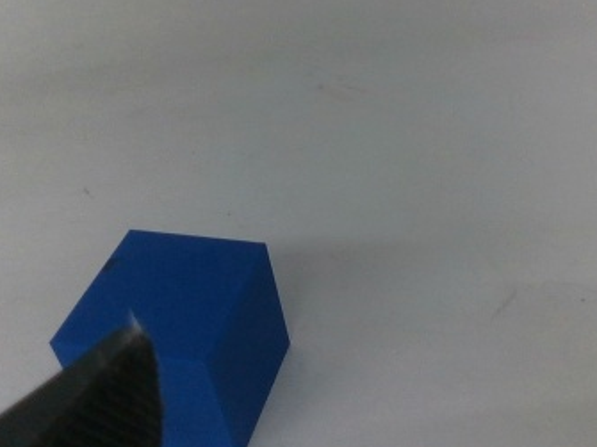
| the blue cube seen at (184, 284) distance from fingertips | 0.138 metres |
